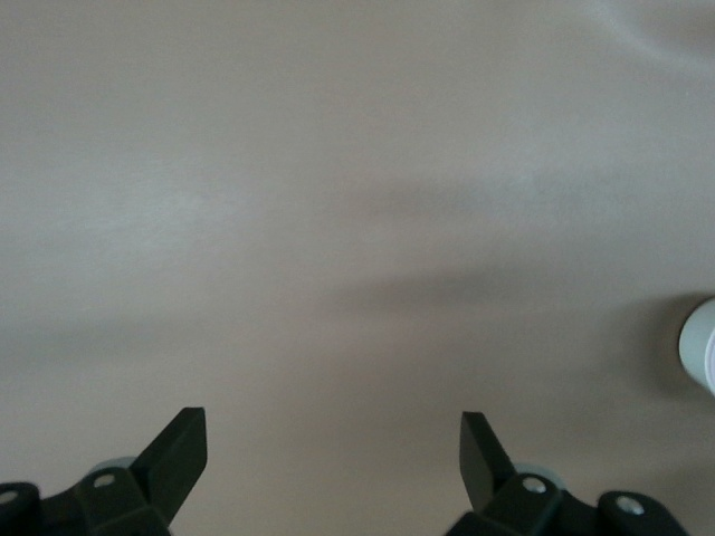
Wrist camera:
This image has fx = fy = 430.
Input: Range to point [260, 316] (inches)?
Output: 16.2 inches
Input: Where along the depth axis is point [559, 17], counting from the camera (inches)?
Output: 15.9 inches
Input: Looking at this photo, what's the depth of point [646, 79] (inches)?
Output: 16.5 inches
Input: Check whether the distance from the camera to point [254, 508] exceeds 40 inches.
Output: No
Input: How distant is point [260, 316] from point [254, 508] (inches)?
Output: 7.8 inches
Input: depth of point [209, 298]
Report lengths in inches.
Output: 15.9 inches
